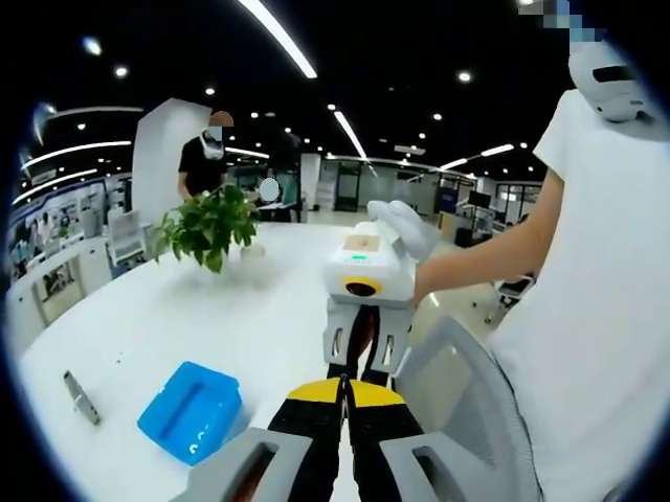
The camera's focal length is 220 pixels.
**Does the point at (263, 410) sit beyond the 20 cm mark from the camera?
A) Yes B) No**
A) Yes

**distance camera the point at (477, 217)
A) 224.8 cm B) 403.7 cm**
B) 403.7 cm

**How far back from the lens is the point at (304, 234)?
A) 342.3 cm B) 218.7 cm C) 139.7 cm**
C) 139.7 cm

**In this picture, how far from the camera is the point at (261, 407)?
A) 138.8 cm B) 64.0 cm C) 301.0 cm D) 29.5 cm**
D) 29.5 cm

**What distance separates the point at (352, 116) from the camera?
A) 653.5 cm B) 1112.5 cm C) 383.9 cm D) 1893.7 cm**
C) 383.9 cm

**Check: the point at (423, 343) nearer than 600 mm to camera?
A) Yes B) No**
A) Yes

